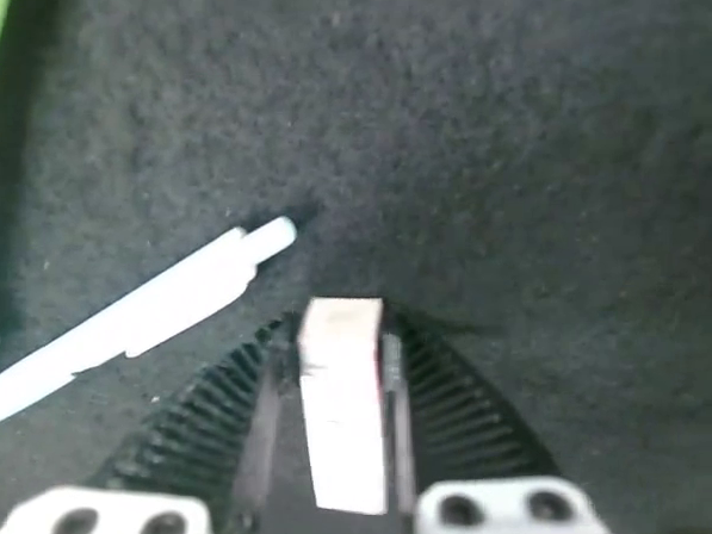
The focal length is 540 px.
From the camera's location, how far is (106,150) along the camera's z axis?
107 millimetres

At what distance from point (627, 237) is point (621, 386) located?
0.041 meters

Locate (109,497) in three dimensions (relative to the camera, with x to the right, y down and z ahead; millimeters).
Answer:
(-36, 34, 78)

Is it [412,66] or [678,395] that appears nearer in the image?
[412,66]

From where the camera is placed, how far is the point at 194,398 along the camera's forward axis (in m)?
0.103

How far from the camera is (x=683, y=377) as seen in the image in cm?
12.5

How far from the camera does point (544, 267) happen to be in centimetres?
11.3

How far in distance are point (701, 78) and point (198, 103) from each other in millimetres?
86

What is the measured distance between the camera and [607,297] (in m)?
0.116

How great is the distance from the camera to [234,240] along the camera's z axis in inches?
4.53

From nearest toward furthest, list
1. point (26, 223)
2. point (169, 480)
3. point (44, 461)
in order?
point (169, 480) < point (26, 223) < point (44, 461)

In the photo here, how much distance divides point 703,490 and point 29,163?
181mm

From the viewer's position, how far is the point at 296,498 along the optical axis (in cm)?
16.5

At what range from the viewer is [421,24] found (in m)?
0.089

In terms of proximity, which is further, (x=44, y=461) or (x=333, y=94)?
(x=44, y=461)

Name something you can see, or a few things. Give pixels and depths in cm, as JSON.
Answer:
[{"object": "small white block", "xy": [345, 409], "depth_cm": 12.7}]

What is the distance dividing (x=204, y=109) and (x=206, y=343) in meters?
0.062

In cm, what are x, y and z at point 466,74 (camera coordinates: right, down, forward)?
(1.9, -3.3, 9.3)
